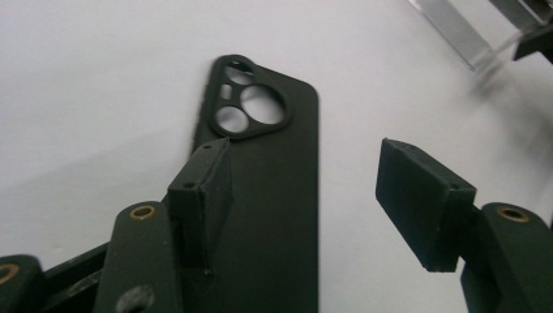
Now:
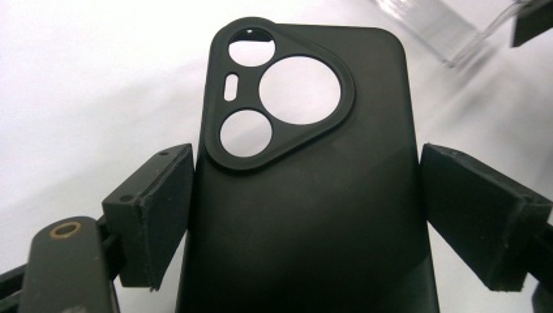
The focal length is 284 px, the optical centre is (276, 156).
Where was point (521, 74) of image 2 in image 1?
[520, 86]
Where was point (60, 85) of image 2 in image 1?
[206, 25]
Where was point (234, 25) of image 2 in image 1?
moved
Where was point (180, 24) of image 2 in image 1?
out of view
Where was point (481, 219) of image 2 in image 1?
on the gripper
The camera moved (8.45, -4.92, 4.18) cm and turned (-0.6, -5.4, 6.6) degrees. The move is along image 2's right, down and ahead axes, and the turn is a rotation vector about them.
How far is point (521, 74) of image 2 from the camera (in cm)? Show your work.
Same point in image 1: (520, 86)
Lens distortion: small
Corrected for the turn = (520, 86) rotated by (0.6, 5.4, -6.6) degrees = (560, 44)
Shift in x = 560 - 521 = 39 px
Pixels from centre = 560 - 276 = 284 px
Depth = (focal length · move right - pixels from centre · move ahead) / shift = (284 · 8.45 - 284 · 4.18) / 39 = (2399.8 - 1187.12) / 39 = 1212.68 / 39 = 31.1 cm
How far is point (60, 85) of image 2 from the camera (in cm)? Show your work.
Same point in image 1: (206, 25)
Lens distortion: small
Corrected for the turn = (206, 25) rotated by (0.6, 5.4, -6.6) degrees = (219, 31)
Shift in x = 219 - 60 = 159 px
Pixels from centre = 219 - 276 = -57 px
Depth = (focal length · move right - pixels from centre · move ahead) / shift = (284 · 8.45 - (-57) · 4.18) / 159 = (2399.8 - (-238.26)) / 159 = 2638.06 / 159 = 16.6 cm
